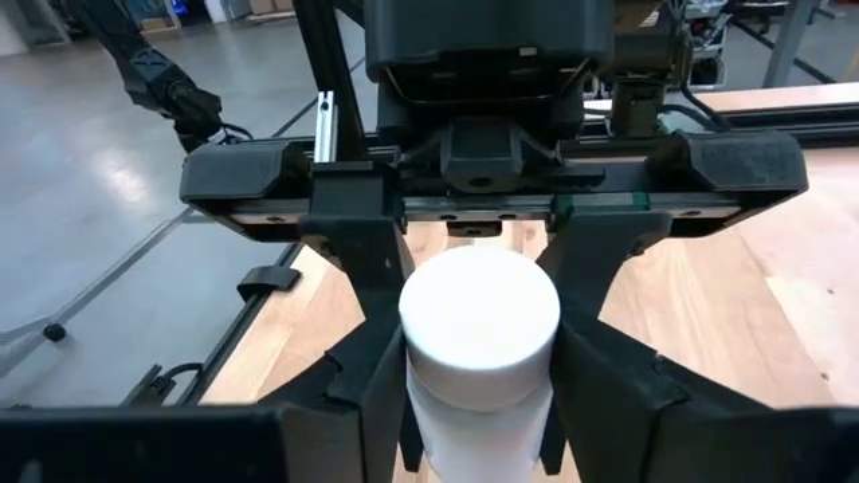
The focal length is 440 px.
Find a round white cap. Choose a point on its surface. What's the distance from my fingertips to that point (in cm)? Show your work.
Where the fingertips would meet: at (473, 318), depth ≈ 10.9 cm
Round white cap: at (478, 297), depth ≈ 9.8 cm
Forward = object depth − fingertip depth = 9.8 − 10.9 = -1.1 cm
Right of the fingertips ≈ 0.0 cm
Down from the fingertips ≈ -0.7 cm
Total distance = √(forward² + right² + down²) = √((-1.1)² + 0.0² + (-0.7)²) = 1.3 cm
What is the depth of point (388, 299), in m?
0.13
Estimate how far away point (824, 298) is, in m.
0.31
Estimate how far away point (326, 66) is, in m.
0.52
